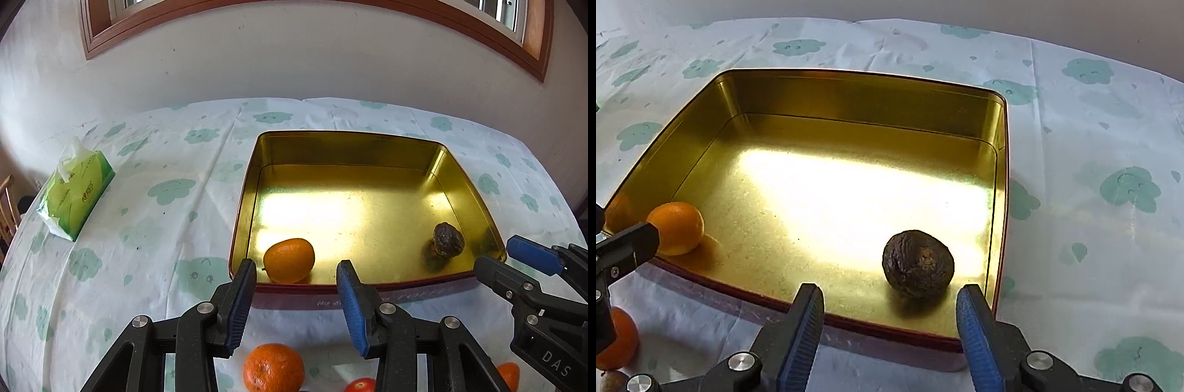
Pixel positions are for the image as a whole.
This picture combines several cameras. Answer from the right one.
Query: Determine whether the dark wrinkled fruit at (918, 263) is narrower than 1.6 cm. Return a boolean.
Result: False
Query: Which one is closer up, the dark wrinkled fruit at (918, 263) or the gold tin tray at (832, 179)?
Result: dark wrinkled fruit
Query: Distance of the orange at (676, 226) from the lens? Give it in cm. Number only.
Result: 19.6
